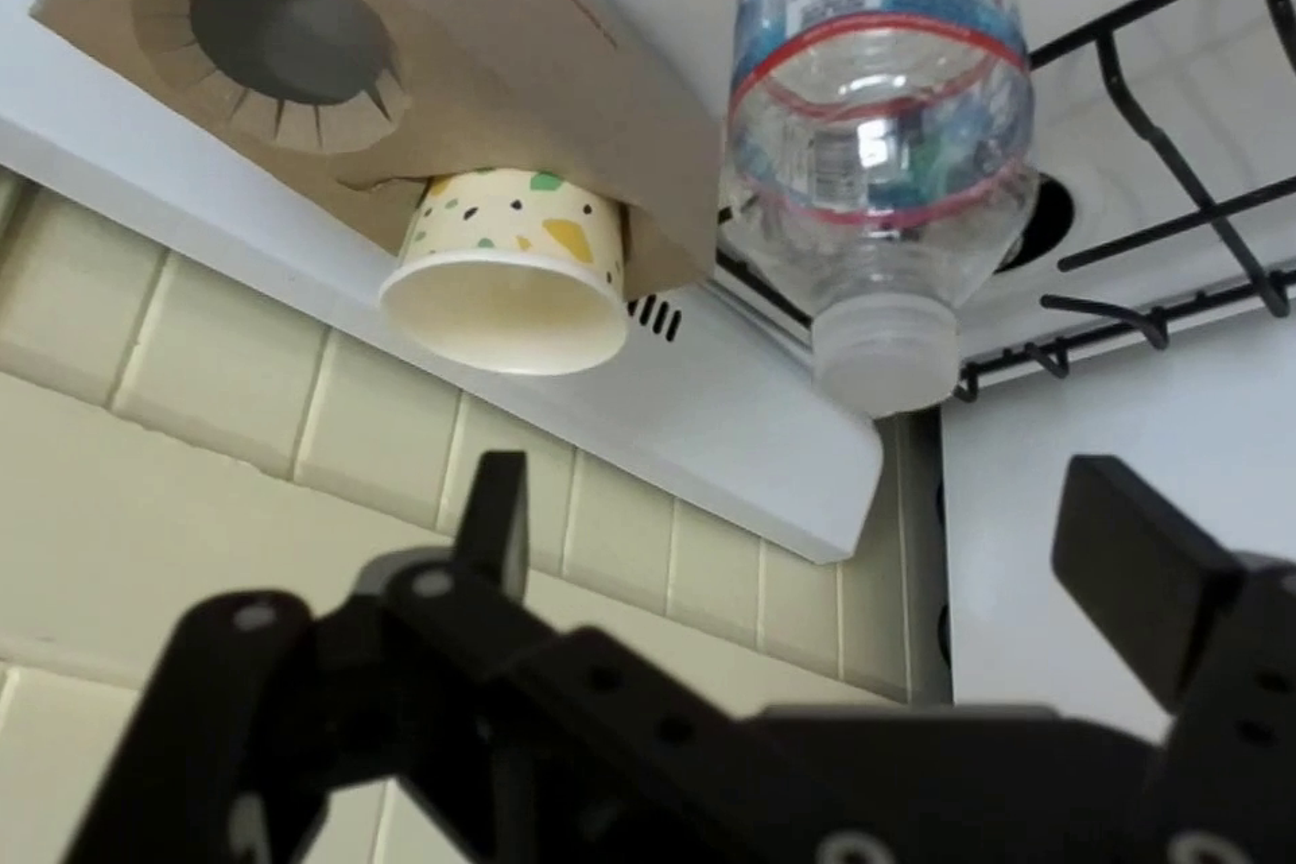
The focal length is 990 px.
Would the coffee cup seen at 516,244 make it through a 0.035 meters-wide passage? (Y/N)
N
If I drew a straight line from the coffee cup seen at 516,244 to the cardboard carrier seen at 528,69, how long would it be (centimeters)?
Best guess: 5.5 centimeters.
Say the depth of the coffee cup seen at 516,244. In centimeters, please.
It's about 32.3 centimeters away.
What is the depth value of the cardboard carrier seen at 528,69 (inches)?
Depth: 12.4 inches.
